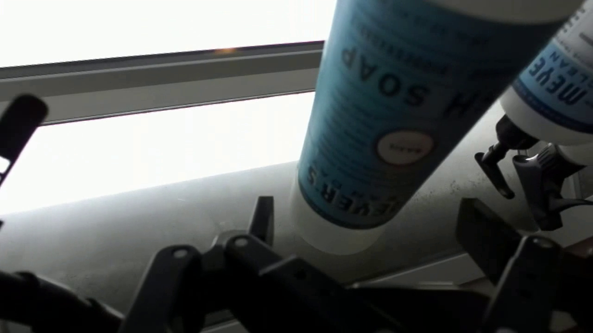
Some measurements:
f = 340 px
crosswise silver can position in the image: no crosswise silver can visible
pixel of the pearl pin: not in the image
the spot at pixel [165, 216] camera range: 45.4 centimeters
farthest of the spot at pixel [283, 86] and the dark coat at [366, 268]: not in view
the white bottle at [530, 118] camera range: 18.8 centimeters
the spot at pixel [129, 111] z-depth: 44.9 centimeters
